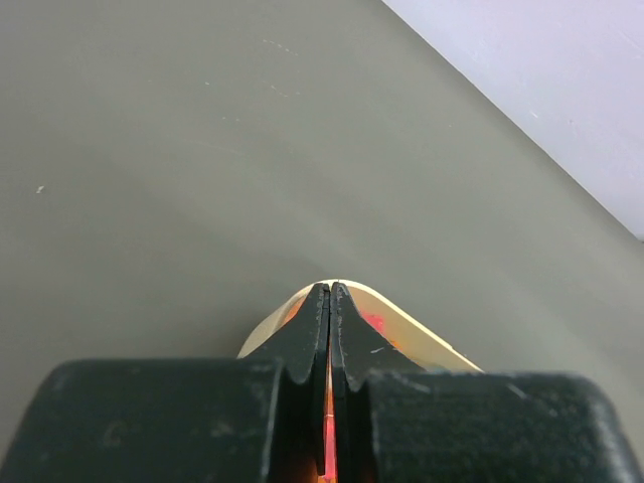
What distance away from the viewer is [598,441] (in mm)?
30

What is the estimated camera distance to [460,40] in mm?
477

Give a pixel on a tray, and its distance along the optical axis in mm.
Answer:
(415,338), 189 mm

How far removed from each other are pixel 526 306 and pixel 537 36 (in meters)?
0.331

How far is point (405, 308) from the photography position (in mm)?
239

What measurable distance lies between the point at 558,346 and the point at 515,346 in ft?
0.198

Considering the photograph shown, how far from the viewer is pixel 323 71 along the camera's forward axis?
0.305 meters

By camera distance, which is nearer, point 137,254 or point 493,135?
point 137,254

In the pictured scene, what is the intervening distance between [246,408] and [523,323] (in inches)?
12.43

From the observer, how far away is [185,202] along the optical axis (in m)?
0.190

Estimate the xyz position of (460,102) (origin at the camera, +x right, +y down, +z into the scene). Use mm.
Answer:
(144, -151, 423)

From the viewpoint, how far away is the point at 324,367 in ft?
0.256

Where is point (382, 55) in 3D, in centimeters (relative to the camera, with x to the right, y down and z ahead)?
(5.3, -17.7, 37.2)

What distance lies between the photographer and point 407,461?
0.029 m

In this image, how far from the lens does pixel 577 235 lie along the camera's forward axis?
17.04 inches

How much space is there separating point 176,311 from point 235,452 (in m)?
0.147

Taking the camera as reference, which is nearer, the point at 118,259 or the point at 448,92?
the point at 118,259
